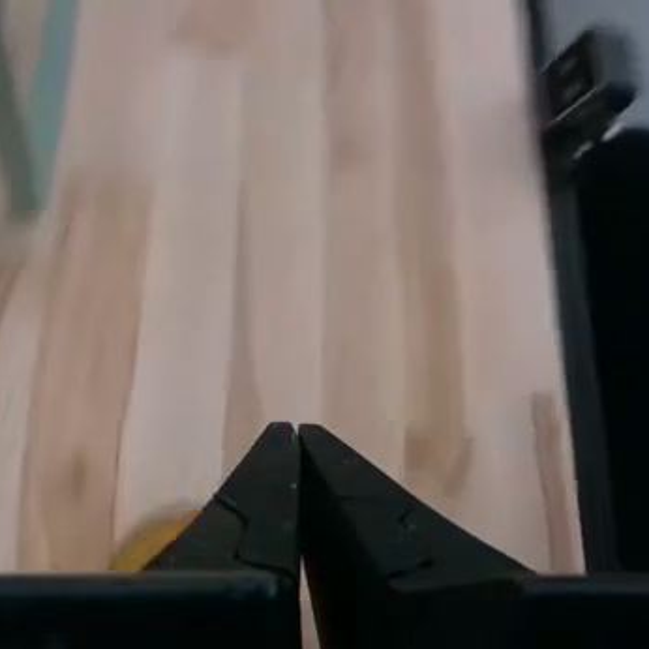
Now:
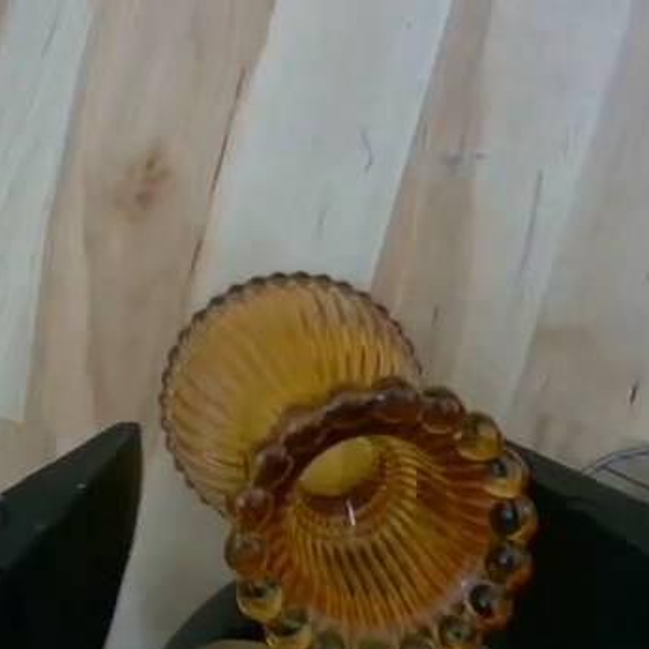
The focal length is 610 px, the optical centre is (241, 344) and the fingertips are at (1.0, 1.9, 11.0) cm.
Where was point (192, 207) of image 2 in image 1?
[105, 485]
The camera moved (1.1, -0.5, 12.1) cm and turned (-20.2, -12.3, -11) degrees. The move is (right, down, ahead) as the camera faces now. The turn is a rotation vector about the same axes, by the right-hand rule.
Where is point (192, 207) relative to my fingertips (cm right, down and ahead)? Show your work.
Match in image 1: (105, 485)
Lens distortion: small
Corrected for the turn = (105, 485) rotated by (20.2, 12.3, 11) degrees = (237, 252)
Disparity in x = 237 - 192 = 45 px
Pixels from centre = 237 - 241 = -4 px
Depth = (focal length * move right - pixels from centre * move ahead) / disparity = (610 * 1.1 - (-4) * 12.1) / 45 = (671 - (-48.4)) / 45 = 719.4 / 45 = 16.0 cm
Right of the camera = (x - centre x) * depth / focal length = (192 - 241) * 16.0 / 610 = -1.3 cm
Down from the camera = (y - centre y) * depth / focal length = (207 - 344) * 16.0 / 610 = -3.6 cm
Offset = (right, down, depth) - fingertips = (-1.3, -3.6, 16.0) - (1.0, 1.9, 11.0) = (-2.3, -5.5, 5.0) cm
If I closed now, would that point be between the fingertips? no
